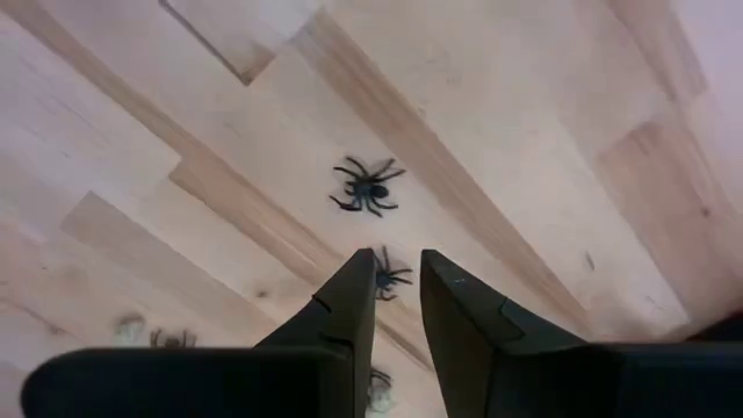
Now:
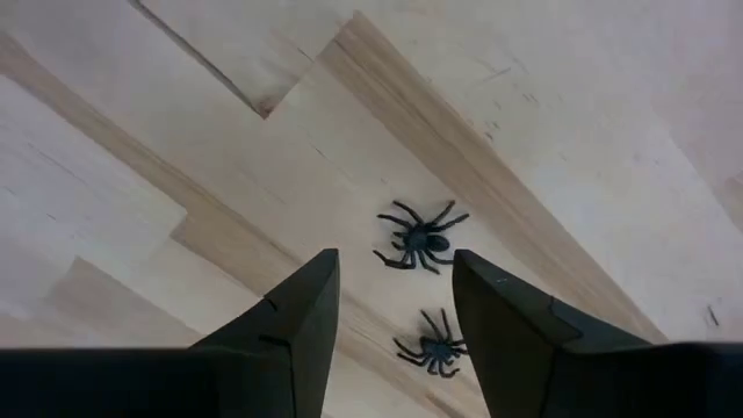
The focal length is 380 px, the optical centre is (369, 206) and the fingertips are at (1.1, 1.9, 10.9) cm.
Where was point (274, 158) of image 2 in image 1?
[254, 118]
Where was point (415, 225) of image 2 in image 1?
[362, 176]
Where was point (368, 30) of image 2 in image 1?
[329, 22]
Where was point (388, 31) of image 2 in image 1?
[345, 24]
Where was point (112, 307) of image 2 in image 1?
[117, 236]
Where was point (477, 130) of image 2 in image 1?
[413, 105]
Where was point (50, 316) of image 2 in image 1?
[65, 241]
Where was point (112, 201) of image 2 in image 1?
[120, 146]
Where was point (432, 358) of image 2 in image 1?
[375, 285]
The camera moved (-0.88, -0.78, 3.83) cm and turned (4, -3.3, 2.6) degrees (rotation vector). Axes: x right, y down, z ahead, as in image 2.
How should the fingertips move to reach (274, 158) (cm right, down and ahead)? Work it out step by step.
Same point in image 1: (254, 118)
Lens distortion: small
With the camera's turn undone = (254, 118) rotated by (-4, 3.3, -2.6) degrees = (276, 151)
Parallax in y = 151 - 158 = -7 px, too small to triangulate
Depth by eye ~ 12.4 cm
Right of the camera = (x - centre x) * depth / focal length = (274 - 369) * 12.4 / 380 = -3.1 cm
Down from the camera = (y - centre y) * depth / focal length = (158 - 206) * 12.4 / 380 = -1.6 cm
From the fingertips = (right, down, depth) - fingertips = (-3.1, -1.6, 12.4) - (1.1, 1.9, 10.9) = (-4.2, -3.5, 1.5) cm
Would the fingertips close on that exact spot? no
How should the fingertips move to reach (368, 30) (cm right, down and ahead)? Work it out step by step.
Same point in image 1: (329, 22)
Lens distortion: small
With the camera's turn undone = (329, 22) rotated by (-4, 3.3, -2.6) degrees = (344, 56)
Parallax in y = 56 - 30 = 26 px
Pixels from centre = 56 - 206 = -150 px
Depth = (focal length * move down - pixels from centre * move ahead) / parallax = (380 * (-0.78) - (-150) * 3.83) / 26 = (-296.4 - (-574.5)) / 26 = 278.1 / 26 = 10.7 cm
Right of the camera = (x - centre x) * depth / focal length = (368 - 369) * 10.7 / 380 = 0.0 cm
Down from the camera = (y - centre y) * depth / focal length = (30 - 206) * 10.7 / 380 = -5.0 cm
From the fingertips = (right, down, depth) - fingertips = (0.0, -5.0, 10.7) - (1.1, 1.9, 10.9) = (-1.1, -6.9, -0.2) cm
Would the fingertips close on that exact spot? no
